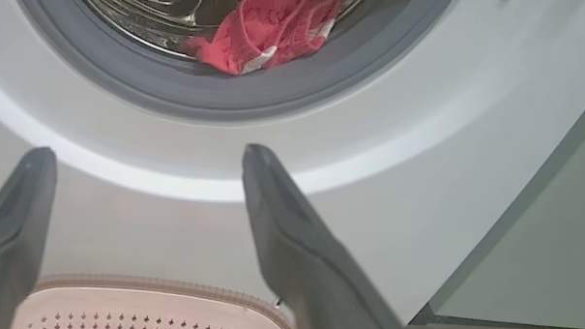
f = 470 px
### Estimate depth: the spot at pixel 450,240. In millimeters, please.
541

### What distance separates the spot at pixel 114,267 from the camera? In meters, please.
0.507

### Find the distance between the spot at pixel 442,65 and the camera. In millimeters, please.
422

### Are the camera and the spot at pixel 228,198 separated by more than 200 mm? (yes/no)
Yes

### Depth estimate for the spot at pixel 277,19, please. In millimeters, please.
452

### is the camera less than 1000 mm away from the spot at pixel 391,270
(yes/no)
Yes

